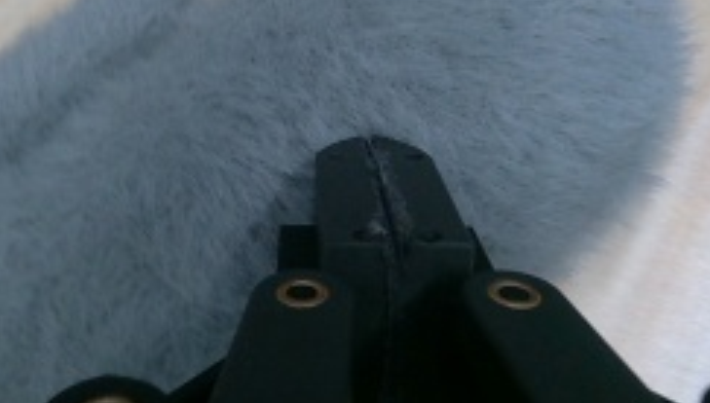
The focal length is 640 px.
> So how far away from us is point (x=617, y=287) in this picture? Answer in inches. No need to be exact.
5
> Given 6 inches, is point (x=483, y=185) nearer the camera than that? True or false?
true
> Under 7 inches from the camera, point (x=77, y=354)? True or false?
true
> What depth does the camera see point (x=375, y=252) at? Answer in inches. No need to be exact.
3
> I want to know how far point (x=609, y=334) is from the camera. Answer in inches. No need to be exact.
5
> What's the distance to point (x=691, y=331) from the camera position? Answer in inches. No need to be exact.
5
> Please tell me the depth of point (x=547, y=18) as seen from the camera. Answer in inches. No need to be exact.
5
